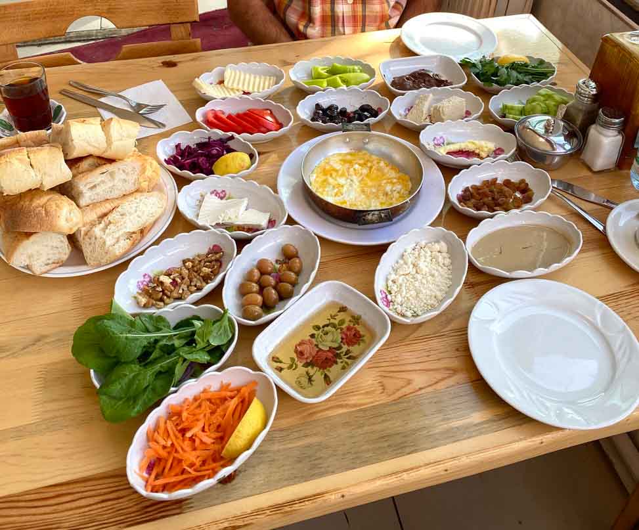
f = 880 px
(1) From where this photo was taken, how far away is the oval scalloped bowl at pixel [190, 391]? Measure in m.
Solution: Around 0.931 m
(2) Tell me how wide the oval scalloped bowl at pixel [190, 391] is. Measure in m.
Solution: Around 0.102 m
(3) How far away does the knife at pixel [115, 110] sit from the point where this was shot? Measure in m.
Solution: Around 1.292 m
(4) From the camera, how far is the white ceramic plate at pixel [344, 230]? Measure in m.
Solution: Around 1.115 m
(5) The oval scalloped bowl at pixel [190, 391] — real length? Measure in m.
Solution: Around 0.184 m
